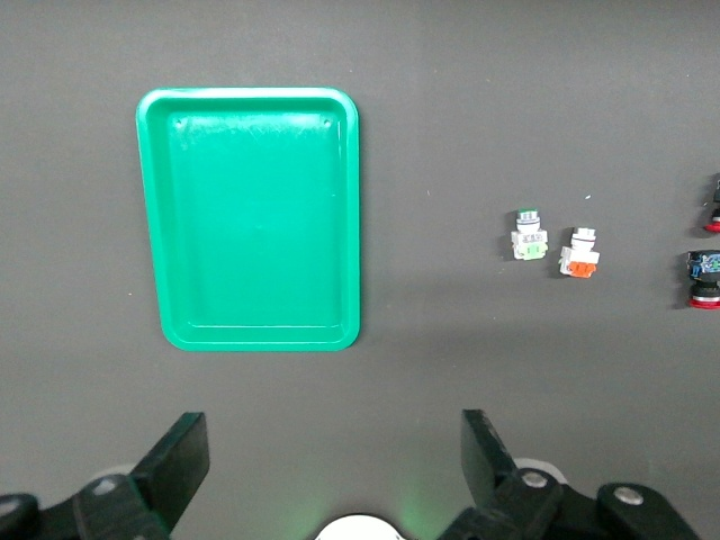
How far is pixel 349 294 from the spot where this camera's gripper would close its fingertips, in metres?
0.41

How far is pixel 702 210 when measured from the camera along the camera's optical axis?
1.863 ft

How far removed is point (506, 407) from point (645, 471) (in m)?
0.25

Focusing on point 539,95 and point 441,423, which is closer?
point 539,95

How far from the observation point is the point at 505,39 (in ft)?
1.69

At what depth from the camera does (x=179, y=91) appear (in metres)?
0.51

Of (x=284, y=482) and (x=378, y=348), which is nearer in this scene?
(x=378, y=348)

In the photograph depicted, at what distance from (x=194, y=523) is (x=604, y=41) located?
2.954 ft

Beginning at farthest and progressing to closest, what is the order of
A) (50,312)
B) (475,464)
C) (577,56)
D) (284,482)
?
(284,482)
(50,312)
(577,56)
(475,464)

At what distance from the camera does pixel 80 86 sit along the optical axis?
530 mm

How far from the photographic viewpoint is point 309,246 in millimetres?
579

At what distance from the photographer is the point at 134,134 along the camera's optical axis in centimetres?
54.4

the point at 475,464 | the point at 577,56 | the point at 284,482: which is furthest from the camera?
the point at 284,482

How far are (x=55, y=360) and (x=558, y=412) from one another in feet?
2.42

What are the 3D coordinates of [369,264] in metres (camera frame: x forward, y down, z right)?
(0.586, -0.013, 0.008)

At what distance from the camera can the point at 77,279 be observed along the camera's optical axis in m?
0.59

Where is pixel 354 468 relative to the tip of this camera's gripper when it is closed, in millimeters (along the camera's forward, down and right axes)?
(504, 236, -3)

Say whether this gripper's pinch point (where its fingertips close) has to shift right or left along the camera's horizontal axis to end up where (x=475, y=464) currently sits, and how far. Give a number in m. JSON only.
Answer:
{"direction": "right", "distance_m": 0.044}

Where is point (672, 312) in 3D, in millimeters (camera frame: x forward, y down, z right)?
(603, 52, 431)

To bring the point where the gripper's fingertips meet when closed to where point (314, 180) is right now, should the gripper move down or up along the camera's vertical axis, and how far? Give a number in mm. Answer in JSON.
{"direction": "up", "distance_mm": 183}

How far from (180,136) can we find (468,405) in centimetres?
53.9

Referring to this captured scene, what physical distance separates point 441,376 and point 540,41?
1.480ft

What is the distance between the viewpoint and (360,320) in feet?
1.99

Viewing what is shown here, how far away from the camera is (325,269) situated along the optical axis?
0.59 m

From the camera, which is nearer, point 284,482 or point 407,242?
point 407,242

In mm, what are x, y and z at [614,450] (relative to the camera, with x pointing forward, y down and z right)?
(660, 269, 384)

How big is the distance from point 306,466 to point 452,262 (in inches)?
15.05
